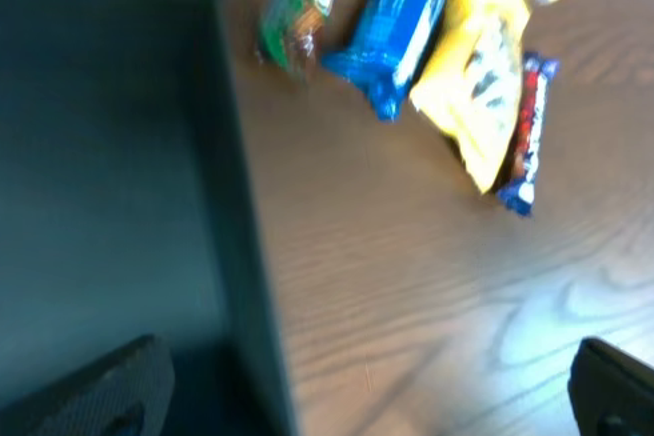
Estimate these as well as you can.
Operator: How far apart sideways are the gripper tips and the glossy blue packet near (519, 167), and in what direction?
Robot: Estimate: 11.5 cm right.
Operator: How far forward of the tool tip is the glossy blue packet near (519, 167), along the tool axis?
Robot: About 23.6 cm.
